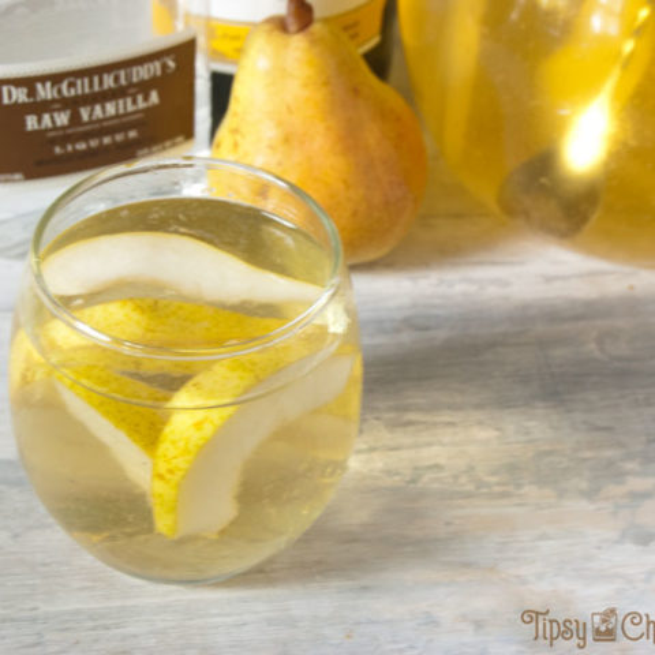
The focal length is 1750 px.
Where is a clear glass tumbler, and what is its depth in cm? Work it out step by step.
Position in the image: (186, 367)
Endpoints: (186, 158), (186, 580)
Size in the image = 580 − 158 = 422 px
Real size ≈ 10.7 cm
Depth = focal length × real size / size in the image = 1750 × 10.7 / 422 = 44.4 cm
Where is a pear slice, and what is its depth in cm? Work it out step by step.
Position in the image: (168, 270)
Endpoints: (45, 259), (318, 287)
Size in the image = √((318 − 45)² + (287 − 259)²) = 274 px
Real size ≈ 7.4 cm
Depth = focal length × real size / size in the image = 1750 × 7.4 / 274 = 47.3 cm
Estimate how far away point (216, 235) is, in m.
0.488
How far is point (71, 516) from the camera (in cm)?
45.0
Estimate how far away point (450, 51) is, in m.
0.558
